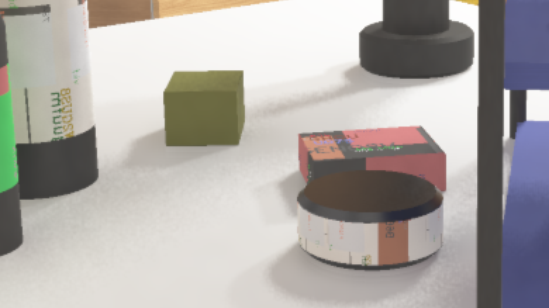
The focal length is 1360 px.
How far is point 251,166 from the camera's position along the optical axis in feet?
3.193

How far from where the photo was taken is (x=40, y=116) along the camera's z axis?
0.901m

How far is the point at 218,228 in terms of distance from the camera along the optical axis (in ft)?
2.803

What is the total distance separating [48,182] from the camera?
0.915m

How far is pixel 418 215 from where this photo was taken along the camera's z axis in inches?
30.64

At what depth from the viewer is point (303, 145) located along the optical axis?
0.933m

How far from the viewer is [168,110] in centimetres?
101.7
